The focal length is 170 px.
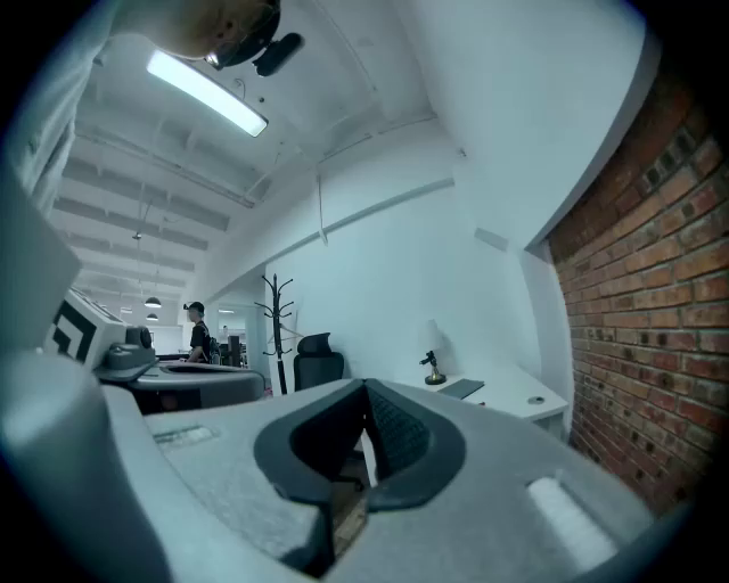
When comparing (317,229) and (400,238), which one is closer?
(400,238)

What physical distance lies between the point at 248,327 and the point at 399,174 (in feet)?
11.382

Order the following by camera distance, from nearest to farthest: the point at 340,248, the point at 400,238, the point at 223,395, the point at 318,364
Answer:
the point at 223,395 → the point at 318,364 → the point at 400,238 → the point at 340,248

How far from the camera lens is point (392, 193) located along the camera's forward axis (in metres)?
1.410

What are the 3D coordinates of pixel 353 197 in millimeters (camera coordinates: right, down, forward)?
(-110, -938, 1611)

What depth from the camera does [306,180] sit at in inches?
82.07

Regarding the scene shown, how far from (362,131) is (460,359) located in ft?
8.635

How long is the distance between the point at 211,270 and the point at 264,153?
3131mm

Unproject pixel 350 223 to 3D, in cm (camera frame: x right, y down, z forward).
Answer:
(-14.2, -66.4, 164.2)

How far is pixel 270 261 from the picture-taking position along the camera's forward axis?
2166 millimetres

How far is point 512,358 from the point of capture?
2.788ft

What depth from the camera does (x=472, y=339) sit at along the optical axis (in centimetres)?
99.3

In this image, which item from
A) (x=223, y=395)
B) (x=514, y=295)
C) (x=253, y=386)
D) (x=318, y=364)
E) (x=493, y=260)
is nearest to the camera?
(x=223, y=395)

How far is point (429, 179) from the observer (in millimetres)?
1264

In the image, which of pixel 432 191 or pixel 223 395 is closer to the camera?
pixel 223 395

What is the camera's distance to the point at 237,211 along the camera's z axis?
9.798 ft

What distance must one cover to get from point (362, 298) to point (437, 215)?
0.912m

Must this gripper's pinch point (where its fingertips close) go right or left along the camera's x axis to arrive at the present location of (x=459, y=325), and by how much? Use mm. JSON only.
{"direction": "right", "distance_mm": 638}

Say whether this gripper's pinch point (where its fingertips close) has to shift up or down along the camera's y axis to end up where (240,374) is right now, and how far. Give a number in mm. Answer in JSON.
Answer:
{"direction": "down", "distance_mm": 24}

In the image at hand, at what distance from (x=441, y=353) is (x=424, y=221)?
1009mm

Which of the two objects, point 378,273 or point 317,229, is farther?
point 317,229

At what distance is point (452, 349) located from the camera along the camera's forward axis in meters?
1.038

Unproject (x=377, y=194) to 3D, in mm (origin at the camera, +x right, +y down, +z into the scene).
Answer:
(121, -899, 1480)

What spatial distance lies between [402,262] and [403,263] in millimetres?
13

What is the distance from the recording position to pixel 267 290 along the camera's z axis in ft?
6.781

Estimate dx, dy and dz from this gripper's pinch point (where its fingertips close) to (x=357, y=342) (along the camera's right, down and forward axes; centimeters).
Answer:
(-5.4, 37.1, 126.5)

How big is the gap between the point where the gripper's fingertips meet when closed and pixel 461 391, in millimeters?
897
